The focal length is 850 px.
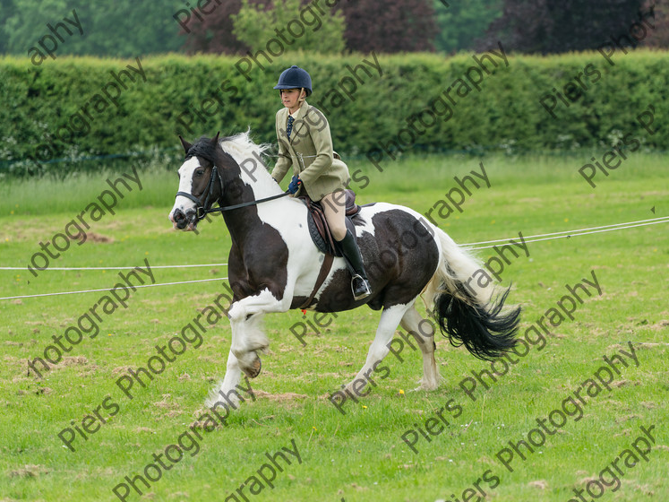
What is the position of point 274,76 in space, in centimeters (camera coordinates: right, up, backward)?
(-173, 503, -2464)

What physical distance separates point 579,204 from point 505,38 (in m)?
22.7

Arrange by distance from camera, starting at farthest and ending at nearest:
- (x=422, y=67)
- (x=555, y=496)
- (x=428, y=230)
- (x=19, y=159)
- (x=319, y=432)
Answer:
(x=422, y=67), (x=19, y=159), (x=428, y=230), (x=319, y=432), (x=555, y=496)

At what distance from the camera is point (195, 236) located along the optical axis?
19.6m

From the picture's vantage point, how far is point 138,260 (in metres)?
16.9

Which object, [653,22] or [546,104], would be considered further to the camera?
[653,22]

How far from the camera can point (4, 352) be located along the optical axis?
1006cm

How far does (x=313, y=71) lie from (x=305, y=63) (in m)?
0.32

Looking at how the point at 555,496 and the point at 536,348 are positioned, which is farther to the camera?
the point at 536,348

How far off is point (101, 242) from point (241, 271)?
39.3 feet

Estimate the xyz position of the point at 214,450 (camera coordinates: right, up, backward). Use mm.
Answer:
(-910, -1510, -6472)

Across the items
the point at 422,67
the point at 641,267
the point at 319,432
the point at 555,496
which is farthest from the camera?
the point at 422,67

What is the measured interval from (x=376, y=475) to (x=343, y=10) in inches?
1502

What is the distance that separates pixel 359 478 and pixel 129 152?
1872 centimetres

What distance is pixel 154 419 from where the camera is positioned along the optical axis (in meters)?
7.34

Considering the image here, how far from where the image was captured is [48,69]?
2200cm

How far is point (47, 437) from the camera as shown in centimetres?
691

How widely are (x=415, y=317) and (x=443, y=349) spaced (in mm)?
1643

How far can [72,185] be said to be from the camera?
71.7 ft

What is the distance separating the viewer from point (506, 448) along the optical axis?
636 centimetres

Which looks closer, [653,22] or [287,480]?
[287,480]

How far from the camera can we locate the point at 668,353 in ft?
29.8

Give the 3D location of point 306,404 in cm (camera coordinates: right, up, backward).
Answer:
(-25, -137, -761)
